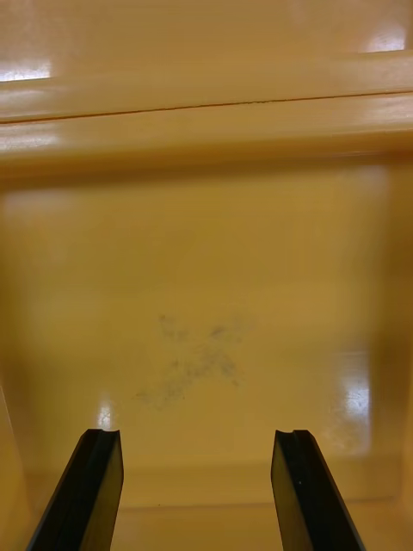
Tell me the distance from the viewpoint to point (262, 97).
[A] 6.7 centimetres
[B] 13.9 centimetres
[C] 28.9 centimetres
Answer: B
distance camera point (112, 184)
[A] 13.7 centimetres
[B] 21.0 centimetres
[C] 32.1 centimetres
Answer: B
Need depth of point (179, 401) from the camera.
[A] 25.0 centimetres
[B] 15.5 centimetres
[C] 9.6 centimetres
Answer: A
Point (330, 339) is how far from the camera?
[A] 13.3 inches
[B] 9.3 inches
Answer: B
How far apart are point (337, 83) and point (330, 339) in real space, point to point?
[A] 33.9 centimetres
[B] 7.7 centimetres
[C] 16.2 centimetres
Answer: C
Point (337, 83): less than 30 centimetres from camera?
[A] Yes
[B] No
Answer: A
